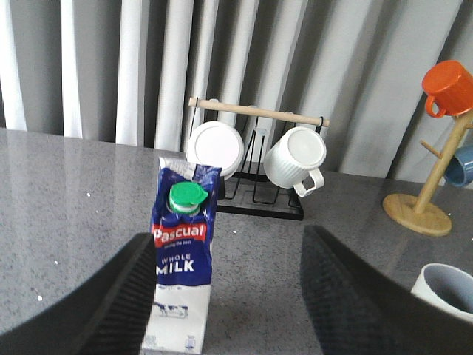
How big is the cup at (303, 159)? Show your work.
True size ≈ 11.4 cm
Opposite edges: (279, 186), (322, 140)
Apparent size = √((322 − 279)² + (186 − 140)²) = 63 px
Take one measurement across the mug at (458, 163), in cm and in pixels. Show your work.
True size ≈ 7.5 cm
Opposite edges: (458, 149), (458, 186)
Apparent size = 186 − 149 = 37 px
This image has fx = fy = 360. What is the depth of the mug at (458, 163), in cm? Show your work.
Depth = focal length × true size / apparent size = 360 × 7.5 / 37 = 73.0 cm
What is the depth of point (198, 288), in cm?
35.4
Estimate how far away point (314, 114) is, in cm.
79.6
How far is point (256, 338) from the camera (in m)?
0.44
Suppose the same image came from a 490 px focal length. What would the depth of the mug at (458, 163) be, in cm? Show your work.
Depth = focal length × true size / apparent size = 490 × 7.5 / 37 = 99.3 cm
